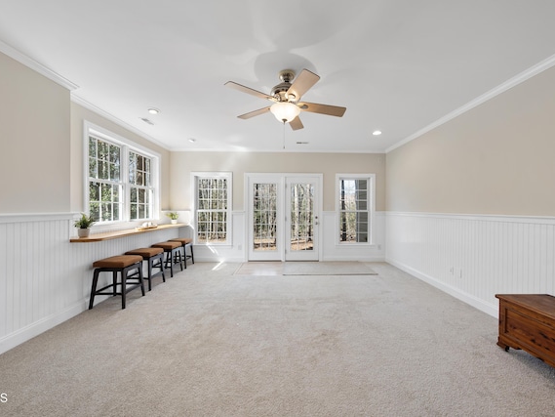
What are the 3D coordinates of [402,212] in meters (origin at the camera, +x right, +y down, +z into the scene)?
(2.59, 0.08, 5.06)

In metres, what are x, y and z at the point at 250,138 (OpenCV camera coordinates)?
(-0.52, -1.37, 4.89)

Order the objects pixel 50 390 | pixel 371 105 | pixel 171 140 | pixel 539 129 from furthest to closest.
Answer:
pixel 171 140 > pixel 371 105 > pixel 539 129 > pixel 50 390

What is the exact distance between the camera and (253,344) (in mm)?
2315

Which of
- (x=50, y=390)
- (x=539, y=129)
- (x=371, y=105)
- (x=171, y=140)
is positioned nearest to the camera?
(x=50, y=390)

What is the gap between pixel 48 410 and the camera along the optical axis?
159 centimetres

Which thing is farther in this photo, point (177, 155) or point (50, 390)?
point (177, 155)

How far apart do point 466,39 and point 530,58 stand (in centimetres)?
81

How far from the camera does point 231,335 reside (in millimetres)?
2485

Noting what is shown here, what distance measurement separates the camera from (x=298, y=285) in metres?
4.03

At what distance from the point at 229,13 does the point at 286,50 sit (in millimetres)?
552

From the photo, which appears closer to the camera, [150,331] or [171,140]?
[150,331]

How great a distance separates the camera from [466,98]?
3.01m

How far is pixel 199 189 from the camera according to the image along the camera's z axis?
19.7ft

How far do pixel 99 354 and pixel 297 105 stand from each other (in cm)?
283

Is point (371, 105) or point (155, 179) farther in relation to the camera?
point (155, 179)

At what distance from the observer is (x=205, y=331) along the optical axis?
8.44 feet

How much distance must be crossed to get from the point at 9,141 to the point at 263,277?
3575 millimetres

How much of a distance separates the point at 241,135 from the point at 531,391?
469 cm

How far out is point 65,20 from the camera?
192cm

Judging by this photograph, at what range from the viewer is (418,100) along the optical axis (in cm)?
309

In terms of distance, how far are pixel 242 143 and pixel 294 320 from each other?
373cm

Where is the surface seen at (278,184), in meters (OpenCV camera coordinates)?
(0.04, -0.58, 5.91)
